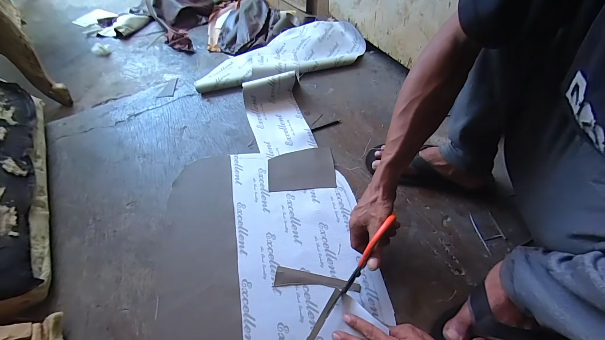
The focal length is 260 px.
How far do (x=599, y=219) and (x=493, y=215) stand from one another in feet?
0.98

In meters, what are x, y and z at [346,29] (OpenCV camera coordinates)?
(0.154, -0.491, 0.900)

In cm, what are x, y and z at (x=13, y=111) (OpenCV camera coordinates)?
(-66.1, -13.5, 59.1)

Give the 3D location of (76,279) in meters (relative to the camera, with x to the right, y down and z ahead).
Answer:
(-0.421, 0.204, 0.481)

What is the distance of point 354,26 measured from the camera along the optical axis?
0.86 m

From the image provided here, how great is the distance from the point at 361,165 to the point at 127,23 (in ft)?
4.30

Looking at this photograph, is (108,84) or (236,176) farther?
(108,84)

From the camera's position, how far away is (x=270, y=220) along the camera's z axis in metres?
0.55

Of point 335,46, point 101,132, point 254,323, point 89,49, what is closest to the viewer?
point 254,323

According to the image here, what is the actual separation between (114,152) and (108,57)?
0.71 metres

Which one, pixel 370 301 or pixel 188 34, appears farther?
pixel 188 34

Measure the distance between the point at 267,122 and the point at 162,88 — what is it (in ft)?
1.15

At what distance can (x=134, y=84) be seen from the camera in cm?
98.5

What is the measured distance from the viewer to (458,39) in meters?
0.34

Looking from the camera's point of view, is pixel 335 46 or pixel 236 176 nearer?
pixel 236 176

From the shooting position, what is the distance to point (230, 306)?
46.0 cm

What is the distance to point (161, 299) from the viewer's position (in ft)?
1.50

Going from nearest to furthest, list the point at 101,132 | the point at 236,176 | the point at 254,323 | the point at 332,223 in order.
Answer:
the point at 254,323, the point at 332,223, the point at 236,176, the point at 101,132

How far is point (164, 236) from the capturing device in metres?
0.52

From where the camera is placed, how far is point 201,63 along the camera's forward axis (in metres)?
1.05

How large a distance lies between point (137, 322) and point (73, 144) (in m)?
0.49

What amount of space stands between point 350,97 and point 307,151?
236 millimetres

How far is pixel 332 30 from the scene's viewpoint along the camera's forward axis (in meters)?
0.91
